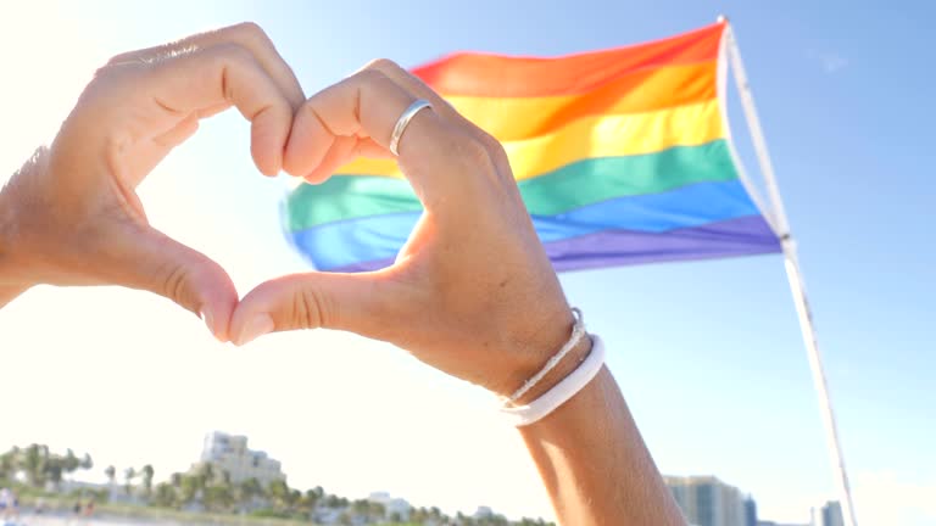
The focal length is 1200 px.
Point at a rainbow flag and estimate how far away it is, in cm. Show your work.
Location: (569, 162)
Endpoints: (288, 199), (726, 140)
Size in the image = √((726 − 288)² + (199 − 140)²) = 442 px
True size ≈ 106.5 cm
Distance from the camera = focal length × true size / size in the image = 1200 × 106.5 / 442 = 289.1 cm
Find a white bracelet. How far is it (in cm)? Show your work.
Location: (560, 389)
Endpoints: (514, 425), (603, 354)
Size in the image = √((603 − 514)² + (425 − 354)²) = 114 px
True size ≈ 7.0 cm
Distance from the camera = focal length × true size / size in the image = 1200 × 7.0 / 114 = 73.7 cm
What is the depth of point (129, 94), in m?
0.766
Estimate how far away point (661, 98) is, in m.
2.839
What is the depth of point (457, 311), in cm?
73.8
